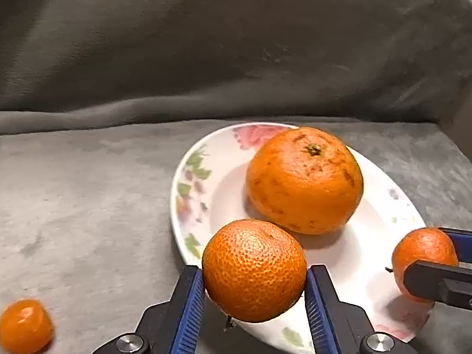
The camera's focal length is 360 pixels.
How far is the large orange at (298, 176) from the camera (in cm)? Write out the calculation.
Physical span: about 6.9 cm
Endpoints: (255, 155), (357, 206)
Span in the image = sqrt((357 - 255)^2 + (206 - 155)^2) = 114 px
Distance from the camera = focal length * physical span / span in the image = 360 * 6.9 / 114 = 21.8 cm
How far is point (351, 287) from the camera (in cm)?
21.4
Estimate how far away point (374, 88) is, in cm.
36.4
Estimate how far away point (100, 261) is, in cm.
17.7
